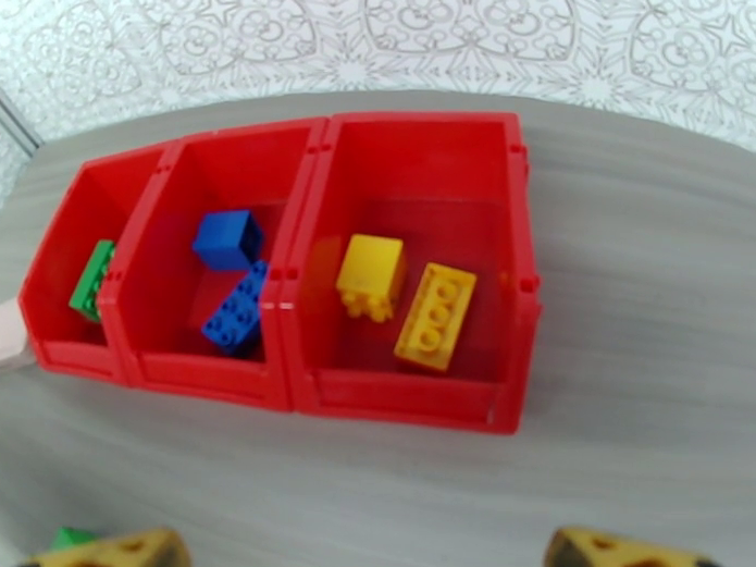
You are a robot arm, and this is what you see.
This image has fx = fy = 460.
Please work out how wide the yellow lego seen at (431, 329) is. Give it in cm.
About 3.2 centimetres
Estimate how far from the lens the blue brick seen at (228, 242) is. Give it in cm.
About 29.7 centimetres
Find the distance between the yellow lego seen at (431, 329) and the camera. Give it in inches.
About 10.4 inches
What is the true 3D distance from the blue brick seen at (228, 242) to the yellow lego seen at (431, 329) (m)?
About 0.149 metres
